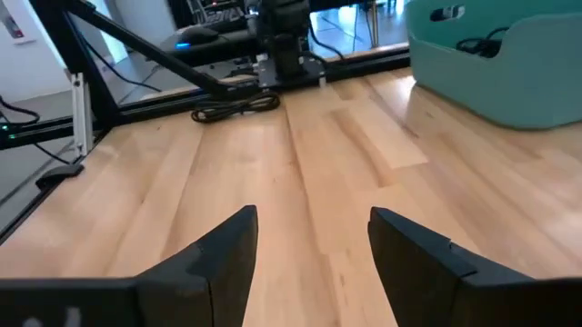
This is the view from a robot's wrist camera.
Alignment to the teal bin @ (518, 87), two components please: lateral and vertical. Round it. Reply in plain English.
The move is 21 centimeters right and 3 centimeters up.
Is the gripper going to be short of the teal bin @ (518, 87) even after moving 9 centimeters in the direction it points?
Yes.
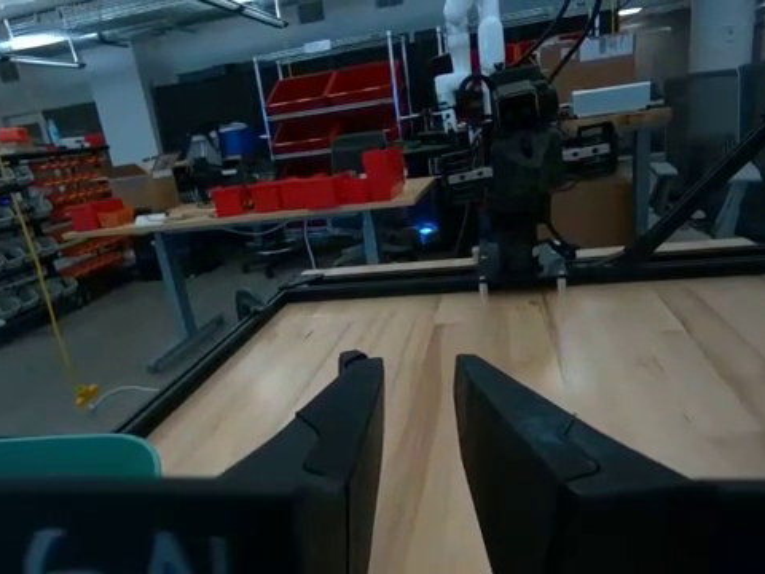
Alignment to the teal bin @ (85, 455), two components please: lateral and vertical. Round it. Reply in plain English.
The move is 17 centimeters left and 12 centimeters down.
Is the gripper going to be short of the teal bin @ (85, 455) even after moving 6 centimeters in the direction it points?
Yes.
